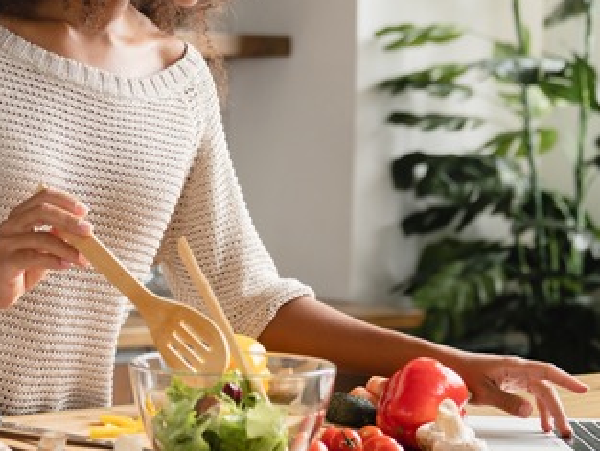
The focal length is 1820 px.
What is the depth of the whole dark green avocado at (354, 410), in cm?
181.2
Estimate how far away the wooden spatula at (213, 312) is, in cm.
167.3
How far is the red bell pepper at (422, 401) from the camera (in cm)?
173.5
